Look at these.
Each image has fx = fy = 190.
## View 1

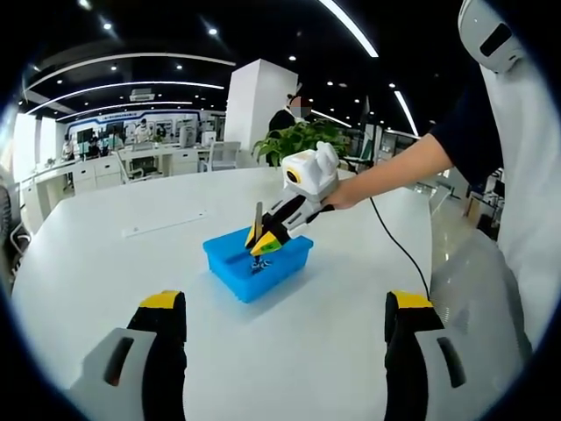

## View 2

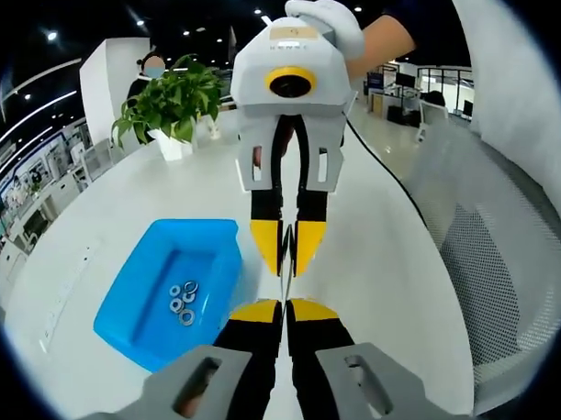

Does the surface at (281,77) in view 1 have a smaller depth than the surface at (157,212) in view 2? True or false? False
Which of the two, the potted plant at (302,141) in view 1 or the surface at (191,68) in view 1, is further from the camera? surface at (191,68) in view 1
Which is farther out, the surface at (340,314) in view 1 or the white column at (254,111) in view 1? white column at (254,111) in view 1
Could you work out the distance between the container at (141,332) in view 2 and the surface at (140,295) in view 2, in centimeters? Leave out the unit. 4.4
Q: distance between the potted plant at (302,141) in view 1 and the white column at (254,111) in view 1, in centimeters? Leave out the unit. 282.4
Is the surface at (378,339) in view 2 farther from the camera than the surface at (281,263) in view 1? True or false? False
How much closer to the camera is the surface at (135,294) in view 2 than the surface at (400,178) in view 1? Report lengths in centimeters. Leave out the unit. 10.4
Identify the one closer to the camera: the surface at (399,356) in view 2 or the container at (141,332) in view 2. surface at (399,356) in view 2
